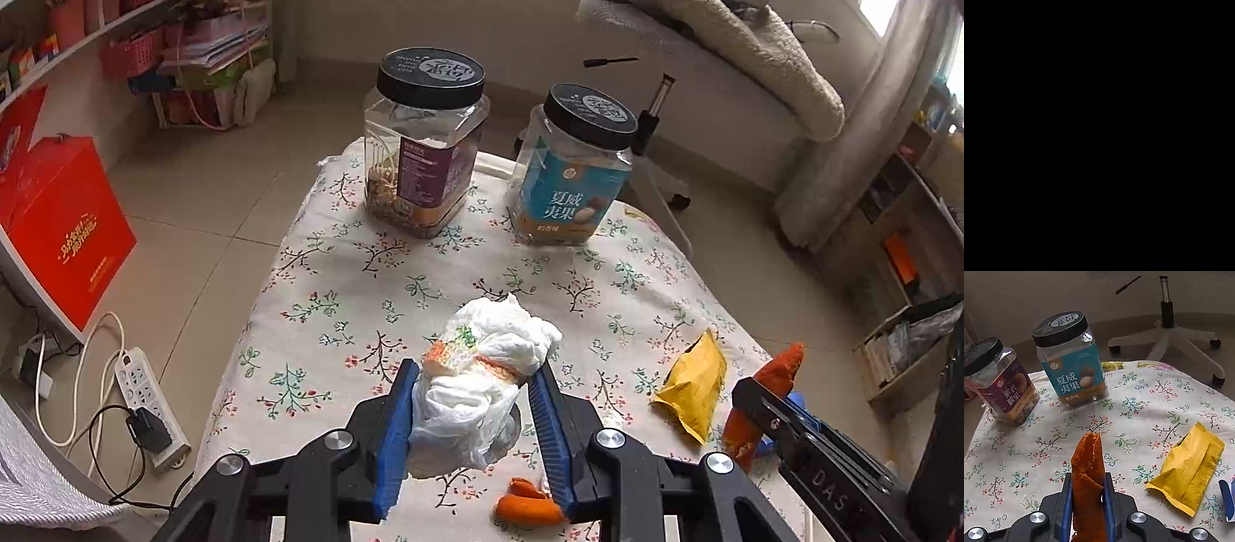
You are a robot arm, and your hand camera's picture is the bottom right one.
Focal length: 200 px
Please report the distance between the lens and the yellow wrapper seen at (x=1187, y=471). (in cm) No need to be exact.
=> About 23 cm
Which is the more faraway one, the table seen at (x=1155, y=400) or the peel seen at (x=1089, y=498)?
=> The table
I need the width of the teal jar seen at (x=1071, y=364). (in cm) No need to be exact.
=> About 9 cm
